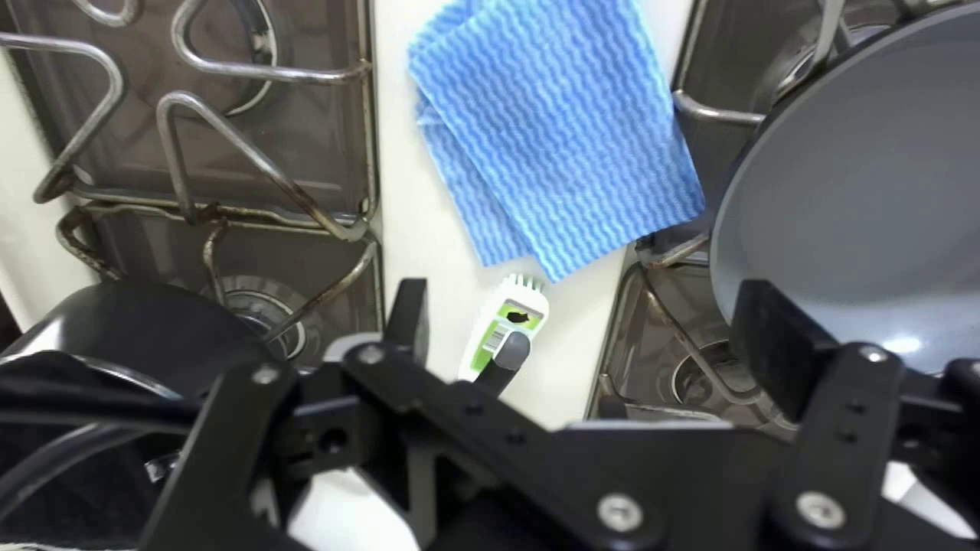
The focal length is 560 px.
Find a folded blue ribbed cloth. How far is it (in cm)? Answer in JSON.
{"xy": [559, 131], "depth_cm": 33.1}
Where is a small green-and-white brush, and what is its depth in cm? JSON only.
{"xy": [502, 327], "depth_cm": 37.4}
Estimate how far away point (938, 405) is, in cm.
11.2
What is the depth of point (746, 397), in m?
0.428
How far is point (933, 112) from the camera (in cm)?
31.0
